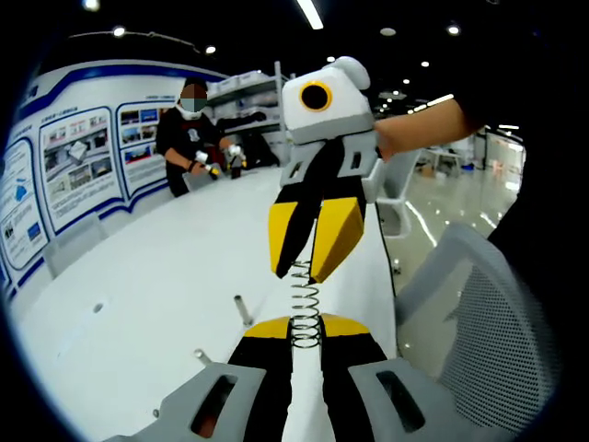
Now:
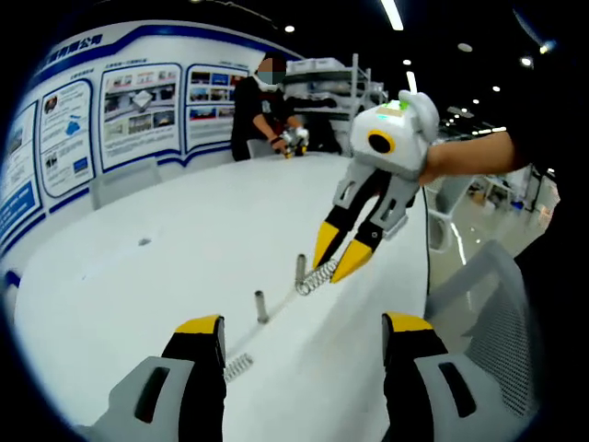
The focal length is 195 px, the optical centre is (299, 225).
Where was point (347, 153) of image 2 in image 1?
[285, 162]
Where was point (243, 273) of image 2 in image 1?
[190, 325]
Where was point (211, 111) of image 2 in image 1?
[145, 150]
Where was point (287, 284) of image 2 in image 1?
[235, 327]
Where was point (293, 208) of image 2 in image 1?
[231, 238]
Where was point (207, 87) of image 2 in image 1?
[137, 125]
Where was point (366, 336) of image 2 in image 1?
hidden
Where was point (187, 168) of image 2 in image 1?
[132, 214]
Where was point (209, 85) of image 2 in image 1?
[139, 123]
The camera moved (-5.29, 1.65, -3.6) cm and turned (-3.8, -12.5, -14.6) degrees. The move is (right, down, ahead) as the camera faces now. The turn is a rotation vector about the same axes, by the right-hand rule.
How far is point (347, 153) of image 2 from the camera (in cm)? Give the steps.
Match in image 1: (285, 162)
Lens distortion: small
Corrected for the turn = (285, 162) rotated by (3.8, 12.5, 14.6) degrees = (346, 150)
Disparity in y = 150 - 153 = -3 px, too small to triangulate
Depth by eye ≈ 231.2 cm
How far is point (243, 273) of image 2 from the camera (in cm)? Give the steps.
Match in image 1: (190, 325)
Lens distortion: too large to triangulate
Depth by eye ≈ 33.9 cm
